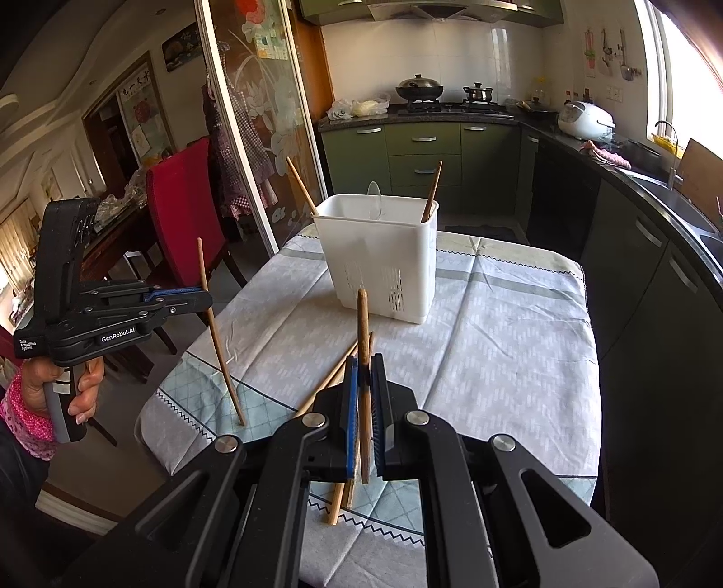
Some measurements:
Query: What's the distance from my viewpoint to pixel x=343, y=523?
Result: The distance between the lens and pixel x=343, y=523 is 206 millimeters.
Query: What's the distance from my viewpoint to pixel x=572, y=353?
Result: The distance between the lens and pixel x=572, y=353 is 287 millimeters.
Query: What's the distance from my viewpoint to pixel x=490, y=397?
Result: The distance between the lens and pixel x=490, y=397 is 278 millimeters.
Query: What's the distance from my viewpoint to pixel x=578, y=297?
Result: The distance between the lens and pixel x=578, y=297 is 348 millimeters.
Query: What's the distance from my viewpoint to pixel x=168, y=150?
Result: The distance between the lens and pixel x=168, y=150 is 2175 millimeters.
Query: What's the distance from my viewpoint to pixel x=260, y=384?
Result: The distance between the lens and pixel x=260, y=384 is 343 millimeters.
